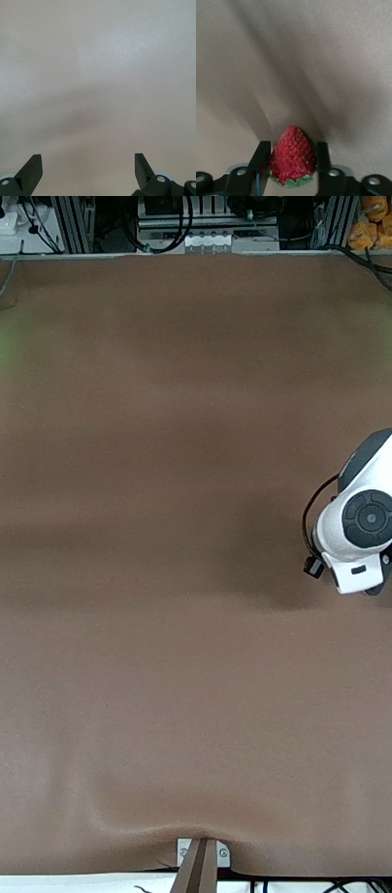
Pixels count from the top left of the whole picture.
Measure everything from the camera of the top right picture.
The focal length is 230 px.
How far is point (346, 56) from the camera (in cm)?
13.6
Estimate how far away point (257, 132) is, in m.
0.17
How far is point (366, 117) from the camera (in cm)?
14.3
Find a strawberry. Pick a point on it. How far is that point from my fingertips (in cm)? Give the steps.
Where the fingertips would meet: at (293, 163), depth ≈ 16.4 cm
Strawberry: at (292, 156), depth ≈ 14.0 cm
Forward = object depth - fingertip depth = 14.0 - 16.4 = -2.4 cm
Right of the fingertips ≈ 0.1 cm
Down from the fingertips ≈ -1.4 cm
Distance = √(forward² + right² + down²) = √((-2.4)² + 0.1² + (-1.4)²) = 2.8 cm
